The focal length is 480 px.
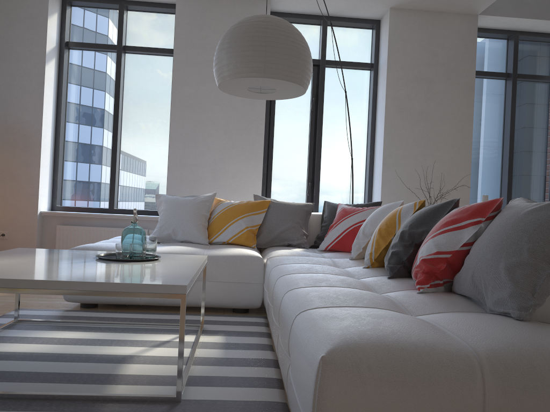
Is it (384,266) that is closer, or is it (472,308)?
(472,308)

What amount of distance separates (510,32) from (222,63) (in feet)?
14.6

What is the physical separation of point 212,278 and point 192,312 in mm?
296

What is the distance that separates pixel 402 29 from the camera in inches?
205

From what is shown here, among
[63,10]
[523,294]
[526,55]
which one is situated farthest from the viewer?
[526,55]

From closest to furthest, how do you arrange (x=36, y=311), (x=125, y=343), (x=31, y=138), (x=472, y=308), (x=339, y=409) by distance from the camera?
(x=339, y=409), (x=472, y=308), (x=125, y=343), (x=36, y=311), (x=31, y=138)

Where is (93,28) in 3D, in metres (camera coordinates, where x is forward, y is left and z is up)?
(5.42, 2.07, 2.02)

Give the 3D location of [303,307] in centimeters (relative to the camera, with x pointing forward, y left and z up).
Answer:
(166, -10, -35)

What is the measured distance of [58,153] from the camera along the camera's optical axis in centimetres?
527

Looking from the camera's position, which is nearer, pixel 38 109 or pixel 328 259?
pixel 328 259

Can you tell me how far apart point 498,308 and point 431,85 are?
13.6 ft

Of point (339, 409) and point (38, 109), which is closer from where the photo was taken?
point (339, 409)

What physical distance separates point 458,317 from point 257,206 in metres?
2.61

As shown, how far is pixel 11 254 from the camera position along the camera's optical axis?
243cm

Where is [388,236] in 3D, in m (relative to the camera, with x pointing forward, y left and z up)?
(2.71, -0.64, -0.18)

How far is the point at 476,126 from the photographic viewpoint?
5.75 meters

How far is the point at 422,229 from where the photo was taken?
2.32 m

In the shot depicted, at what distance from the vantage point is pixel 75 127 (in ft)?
17.7

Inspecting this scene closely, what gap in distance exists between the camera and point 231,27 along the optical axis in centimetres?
275

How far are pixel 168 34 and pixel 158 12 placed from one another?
0.92 ft

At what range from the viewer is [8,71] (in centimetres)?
491

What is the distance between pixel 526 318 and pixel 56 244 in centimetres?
467

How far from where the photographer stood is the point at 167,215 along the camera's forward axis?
3.88m
